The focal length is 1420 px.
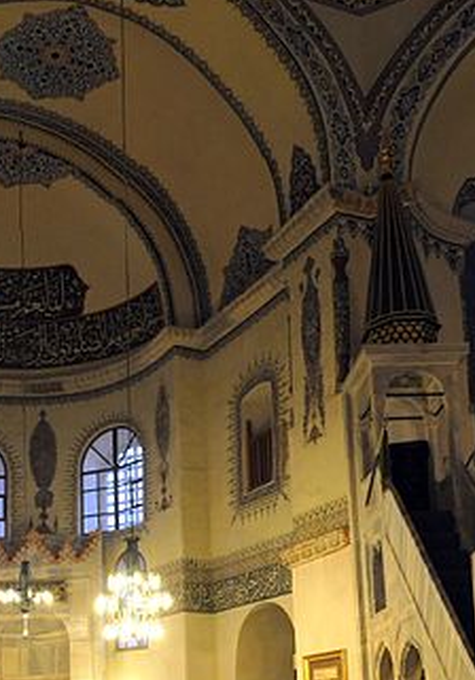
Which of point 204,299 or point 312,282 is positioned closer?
point 312,282

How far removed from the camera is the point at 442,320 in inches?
606

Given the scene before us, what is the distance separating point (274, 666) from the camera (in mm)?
17727

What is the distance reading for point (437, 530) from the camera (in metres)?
12.5

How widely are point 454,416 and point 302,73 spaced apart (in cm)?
413

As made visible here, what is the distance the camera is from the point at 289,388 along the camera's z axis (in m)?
16.3

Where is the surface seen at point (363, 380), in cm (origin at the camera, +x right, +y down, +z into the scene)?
(121, 38, 1384)

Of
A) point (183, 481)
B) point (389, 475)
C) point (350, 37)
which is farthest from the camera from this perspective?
point (183, 481)

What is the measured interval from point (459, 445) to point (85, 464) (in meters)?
8.84

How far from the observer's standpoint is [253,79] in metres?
15.7

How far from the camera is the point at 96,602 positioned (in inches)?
742

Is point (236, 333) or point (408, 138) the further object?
point (236, 333)

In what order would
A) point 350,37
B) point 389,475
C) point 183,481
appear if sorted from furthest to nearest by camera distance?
point 183,481
point 350,37
point 389,475

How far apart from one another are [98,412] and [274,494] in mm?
5091

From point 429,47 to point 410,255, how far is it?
8.89ft

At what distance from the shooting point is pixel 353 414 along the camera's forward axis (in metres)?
14.4

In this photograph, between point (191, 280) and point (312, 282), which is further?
point (191, 280)

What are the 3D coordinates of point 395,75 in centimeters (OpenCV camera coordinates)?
(169, -284, 1527)

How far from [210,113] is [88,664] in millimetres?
8000

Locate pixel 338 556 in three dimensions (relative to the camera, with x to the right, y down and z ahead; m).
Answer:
(1.00, 2.16, 14.50)

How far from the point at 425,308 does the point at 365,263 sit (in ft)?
5.13

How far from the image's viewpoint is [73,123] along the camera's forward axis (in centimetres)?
1809

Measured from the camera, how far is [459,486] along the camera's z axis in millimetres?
12209
